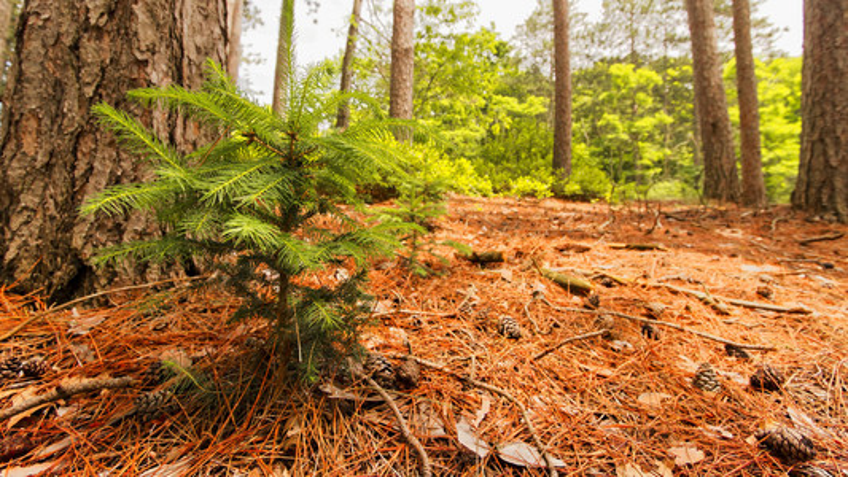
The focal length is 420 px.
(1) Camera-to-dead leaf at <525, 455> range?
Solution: approximately 331 millimeters
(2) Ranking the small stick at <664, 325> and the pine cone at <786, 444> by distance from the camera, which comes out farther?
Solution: the small stick
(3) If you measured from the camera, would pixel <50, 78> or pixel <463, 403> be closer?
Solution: pixel <463, 403>
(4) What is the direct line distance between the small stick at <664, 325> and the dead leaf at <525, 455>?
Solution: approximately 314 millimeters
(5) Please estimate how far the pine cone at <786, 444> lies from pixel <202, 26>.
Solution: approximately 739 millimeters
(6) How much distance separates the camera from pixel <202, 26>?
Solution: approximately 526 millimeters
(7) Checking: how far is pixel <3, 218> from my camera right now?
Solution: approximately 472 millimeters
